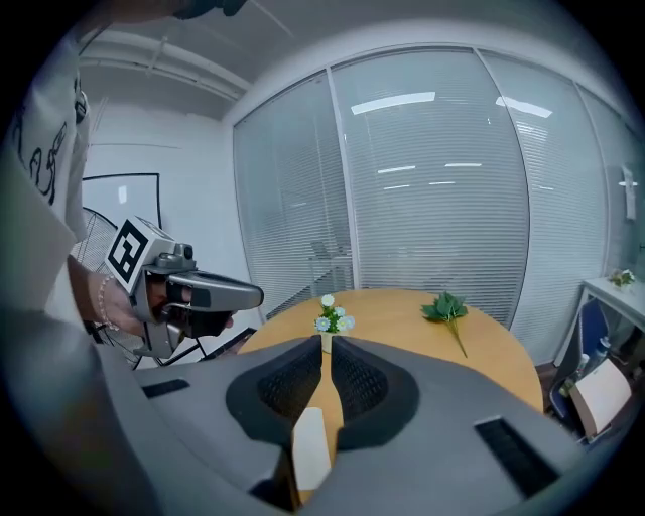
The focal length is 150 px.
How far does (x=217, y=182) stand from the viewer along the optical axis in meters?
1.40

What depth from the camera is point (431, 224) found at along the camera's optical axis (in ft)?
2.48

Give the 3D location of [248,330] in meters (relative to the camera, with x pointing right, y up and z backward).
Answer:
(-0.929, -0.858, -1.661)

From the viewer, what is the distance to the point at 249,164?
1.27 m

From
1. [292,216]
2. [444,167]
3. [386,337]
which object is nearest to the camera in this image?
[386,337]

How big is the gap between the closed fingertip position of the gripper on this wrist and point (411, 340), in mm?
519

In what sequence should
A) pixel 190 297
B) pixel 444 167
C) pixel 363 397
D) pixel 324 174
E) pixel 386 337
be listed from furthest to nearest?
pixel 324 174, pixel 444 167, pixel 386 337, pixel 190 297, pixel 363 397

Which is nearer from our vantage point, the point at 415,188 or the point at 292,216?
the point at 415,188

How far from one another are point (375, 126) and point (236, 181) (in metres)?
1.42

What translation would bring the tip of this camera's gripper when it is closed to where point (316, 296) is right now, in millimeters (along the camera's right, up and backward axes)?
(-54, -252, -1136)

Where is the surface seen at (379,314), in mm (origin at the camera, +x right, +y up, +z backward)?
(248, -247, -644)

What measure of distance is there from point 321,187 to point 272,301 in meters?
1.19

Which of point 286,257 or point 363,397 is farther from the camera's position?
point 286,257

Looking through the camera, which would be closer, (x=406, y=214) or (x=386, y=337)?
(x=386, y=337)

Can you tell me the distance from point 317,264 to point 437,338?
89.7 cm

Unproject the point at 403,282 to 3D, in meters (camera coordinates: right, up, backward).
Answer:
(0.501, -0.143, -0.896)

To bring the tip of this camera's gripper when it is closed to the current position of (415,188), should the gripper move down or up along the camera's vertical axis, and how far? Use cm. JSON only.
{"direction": "up", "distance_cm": 46.3}

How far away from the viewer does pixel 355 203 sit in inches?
36.70

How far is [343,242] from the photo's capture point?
103.7cm

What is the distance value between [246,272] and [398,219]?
1617 mm

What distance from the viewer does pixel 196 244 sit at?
1.26m

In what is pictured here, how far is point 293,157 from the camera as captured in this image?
1.05 m

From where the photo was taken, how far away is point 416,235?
0.81 meters

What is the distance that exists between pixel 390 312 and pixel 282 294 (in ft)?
3.46

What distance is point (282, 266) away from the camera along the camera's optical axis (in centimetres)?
134.0

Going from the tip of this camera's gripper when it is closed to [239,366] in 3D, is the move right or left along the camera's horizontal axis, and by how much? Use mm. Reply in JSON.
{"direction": "left", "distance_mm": 30}

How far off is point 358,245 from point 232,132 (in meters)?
1.89
